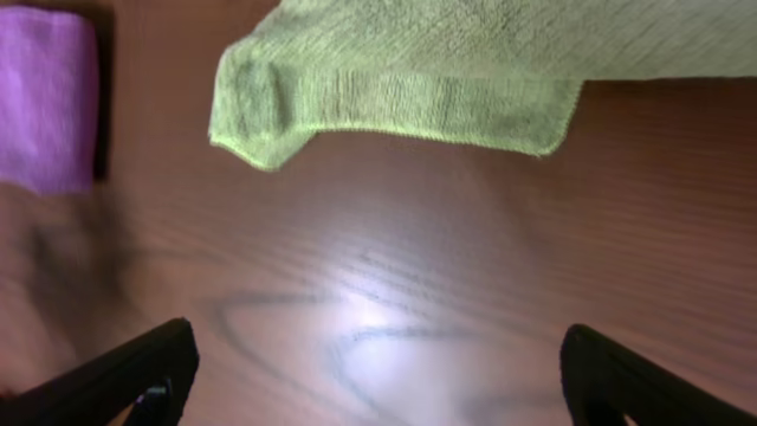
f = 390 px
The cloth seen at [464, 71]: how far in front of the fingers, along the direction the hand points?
~12.7 cm.
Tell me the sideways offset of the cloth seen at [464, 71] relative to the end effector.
4.3 cm to the right.
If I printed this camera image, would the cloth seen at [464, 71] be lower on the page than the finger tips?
No.
